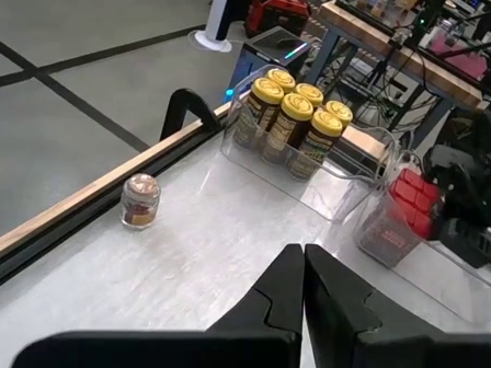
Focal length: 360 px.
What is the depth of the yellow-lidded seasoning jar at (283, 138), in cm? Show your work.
Physical size ~ 11.3 cm
Opposite edges: (273, 162), (302, 96)
Apparent size = sqrt((302 - 273)**2 + (162 - 96)**2) = 72 px
Distance = focal length * physical size / apparent size = 360 * 11.3 / 72 = 56.5 cm
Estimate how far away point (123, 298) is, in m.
0.36
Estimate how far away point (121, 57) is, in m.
2.23
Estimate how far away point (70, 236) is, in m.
0.38
